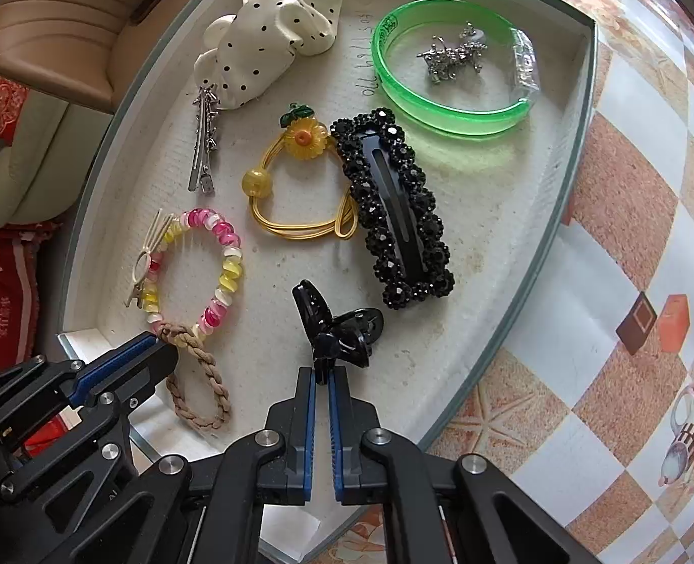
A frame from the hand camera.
> Estimate the distance from the camera to the flower charm at column 306, row 138. (Unit: inches) Return JSON.
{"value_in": 4.6}
> Work out how far the black rhinestone snap barrette at column 398, row 207 is from the camera's viewpoint. (Unit: inches) Return JSON.
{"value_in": 4.4}
> Where along the depth axis is point column 418, row 376, counting from the camera? (Unit: inches) Return JSON.
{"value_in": 4.8}
